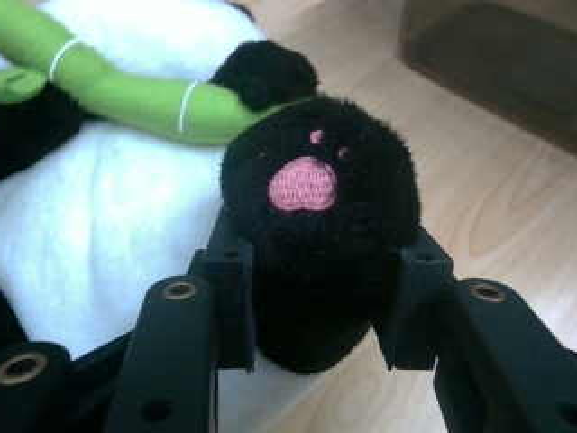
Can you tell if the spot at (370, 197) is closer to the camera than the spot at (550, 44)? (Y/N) Y.
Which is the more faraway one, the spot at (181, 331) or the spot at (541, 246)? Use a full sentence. Out of the spot at (181, 331) and the spot at (541, 246), the one further from the camera is the spot at (541, 246).
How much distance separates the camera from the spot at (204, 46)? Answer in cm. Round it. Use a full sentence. Along the camera's viewing axis, the spot at (204, 46) is 15 centimeters out.
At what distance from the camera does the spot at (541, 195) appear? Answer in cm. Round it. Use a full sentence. The depth of the spot at (541, 195) is 22 centimeters.
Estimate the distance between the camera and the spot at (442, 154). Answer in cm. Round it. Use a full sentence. The spot at (442, 154) appears at a camera distance of 24 centimeters.
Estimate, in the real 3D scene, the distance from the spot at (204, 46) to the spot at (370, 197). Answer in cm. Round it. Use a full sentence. Measured in 3D, the distance from the spot at (204, 46) to the spot at (370, 197) is 10 centimeters.
